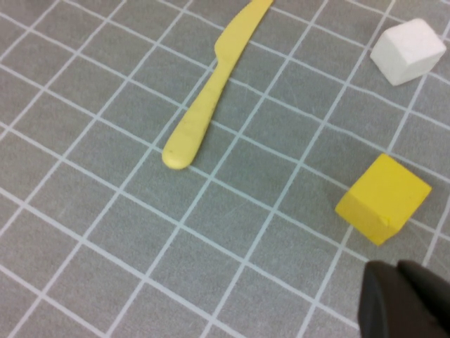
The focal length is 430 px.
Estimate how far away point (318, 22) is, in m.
0.336
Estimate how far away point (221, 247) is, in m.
0.262
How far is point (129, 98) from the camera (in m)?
0.306
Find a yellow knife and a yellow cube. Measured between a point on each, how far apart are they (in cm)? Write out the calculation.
Yellow knife: pixel (181, 147), depth ≈ 28.1 cm
Yellow cube: pixel (387, 195), depth ≈ 24.0 cm
Difference in the image plane ≈ 12.3 cm
Depth difference = 28.1 - 24.0 = 4.1 cm
Total distance = sqrt(difference in the image plane^2 + depth difference^2) = sqrt(12.3^2 + 4.1^2) = 13.0 cm
